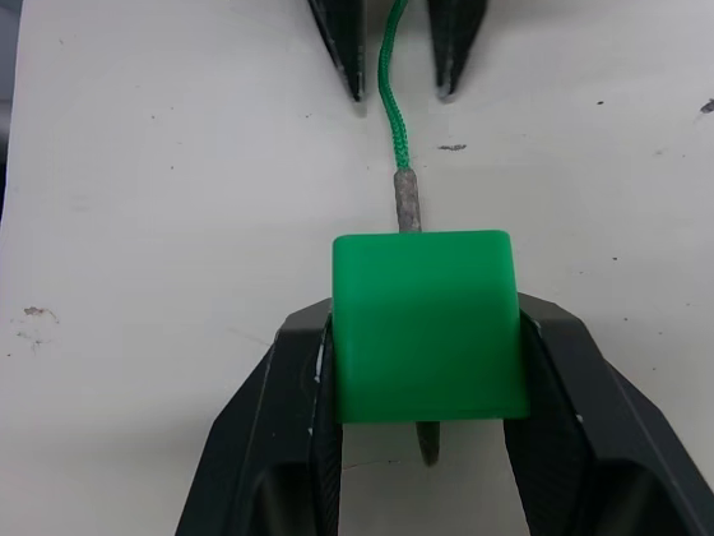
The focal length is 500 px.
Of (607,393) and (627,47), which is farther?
(627,47)

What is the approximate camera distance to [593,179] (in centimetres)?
10.3

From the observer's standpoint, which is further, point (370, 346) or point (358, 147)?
point (358, 147)

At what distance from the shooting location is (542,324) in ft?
0.238

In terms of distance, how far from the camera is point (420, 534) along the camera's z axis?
7.3 centimetres

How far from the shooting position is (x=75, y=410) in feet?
0.317

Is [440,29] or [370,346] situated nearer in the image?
[370,346]

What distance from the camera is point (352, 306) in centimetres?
7.6

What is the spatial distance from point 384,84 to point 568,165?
4.3cm

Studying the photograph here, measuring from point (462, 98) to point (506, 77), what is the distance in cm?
1.1

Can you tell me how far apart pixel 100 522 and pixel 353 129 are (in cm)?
9.1

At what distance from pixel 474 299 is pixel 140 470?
6.9 centimetres

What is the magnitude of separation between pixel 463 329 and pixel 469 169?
4.3 cm

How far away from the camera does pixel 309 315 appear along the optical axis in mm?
83

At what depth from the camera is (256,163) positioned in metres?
0.108

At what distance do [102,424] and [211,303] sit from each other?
3.0 centimetres

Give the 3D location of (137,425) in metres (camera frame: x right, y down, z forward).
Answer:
(-0.042, 0.030, 0.095)

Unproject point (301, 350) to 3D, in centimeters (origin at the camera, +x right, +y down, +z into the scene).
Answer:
(-0.8, 1.2, 7.3)

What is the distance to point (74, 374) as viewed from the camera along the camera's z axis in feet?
0.324

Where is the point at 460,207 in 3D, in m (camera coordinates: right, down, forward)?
(0.021, -0.012, 0.102)

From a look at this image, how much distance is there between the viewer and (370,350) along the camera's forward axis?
2.91 inches
